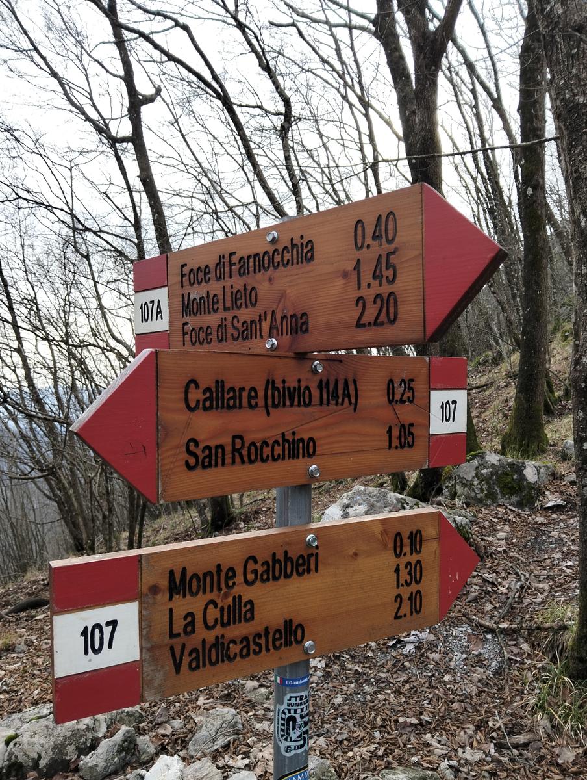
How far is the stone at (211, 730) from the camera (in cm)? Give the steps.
Edge pixels: (187, 754), (237, 713)
Actual span ~ 27.5 cm
Span in pixels = sqrt((237 - 187)**2 + (754 - 713)**2) = 65 px
Focal length ~ 590 px
Distance = focal length * actual span / span in pixels = 590 * 27.5 / 65 = 249.6 cm
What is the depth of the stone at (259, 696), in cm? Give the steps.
Edge pixels: (246, 696), (270, 696)
Actual span ~ 11.2 cm
Span in pixels = 270 - 246 = 24 px
Distance = focal length * actual span / span in pixels = 590 * 11.2 / 24 = 275.3 cm
